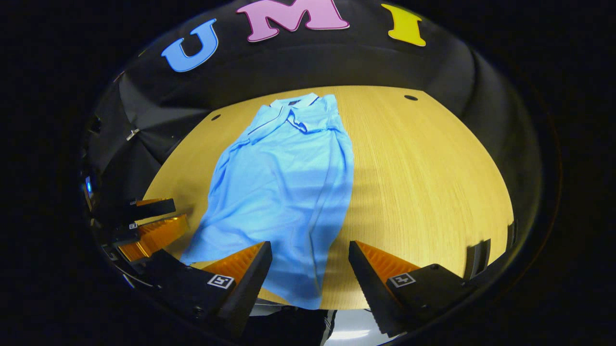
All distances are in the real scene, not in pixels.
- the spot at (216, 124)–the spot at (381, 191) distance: 25.7 inches
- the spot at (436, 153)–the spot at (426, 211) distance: 6.3 inches
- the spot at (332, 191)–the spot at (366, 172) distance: 2.8 inches
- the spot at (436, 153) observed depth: 9.4 inches
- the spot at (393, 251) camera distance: 6.1 inches
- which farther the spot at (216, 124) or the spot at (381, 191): the spot at (216, 124)
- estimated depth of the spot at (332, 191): 8.8 inches
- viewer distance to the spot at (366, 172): 9.6 inches
